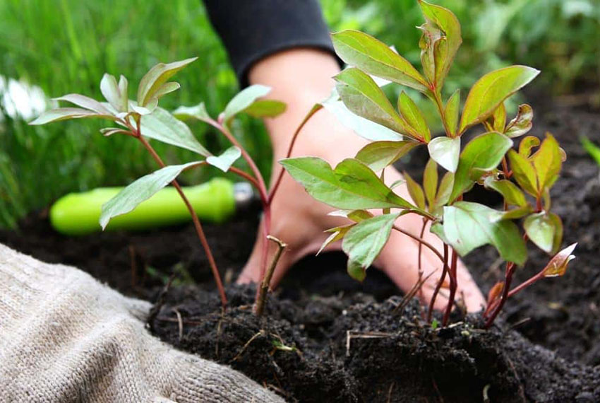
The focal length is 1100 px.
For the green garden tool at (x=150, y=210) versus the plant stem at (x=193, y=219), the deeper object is the green garden tool.
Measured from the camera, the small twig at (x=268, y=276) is 0.54 metres away.
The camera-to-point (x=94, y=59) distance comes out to 0.91 metres.
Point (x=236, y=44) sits 0.81 metres from the camera.
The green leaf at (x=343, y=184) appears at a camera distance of 0.49 metres.
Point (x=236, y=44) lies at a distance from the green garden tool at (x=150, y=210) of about 0.14 metres.
